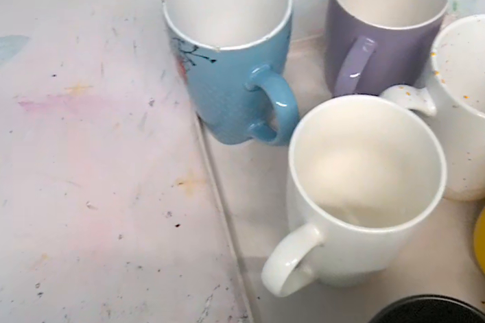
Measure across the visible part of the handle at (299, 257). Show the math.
Physical span ≈ 3.8 cm
Edges: (268, 290), (322, 235)
Apparent span = √((322 − 268)² + (290 − 235)²) = 77 px
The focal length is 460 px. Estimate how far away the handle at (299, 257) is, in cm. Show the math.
Depth = focal length × physical span / apparent span = 460 × 3.8 / 77 = 22.7 cm
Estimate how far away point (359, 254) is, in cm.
25.1
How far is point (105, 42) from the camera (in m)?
0.421
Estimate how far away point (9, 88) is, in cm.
39.3
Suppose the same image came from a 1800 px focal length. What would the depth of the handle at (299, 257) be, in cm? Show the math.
Depth = focal length × physical span / apparent span = 1800 × 3.8 / 77 = 88.8 cm
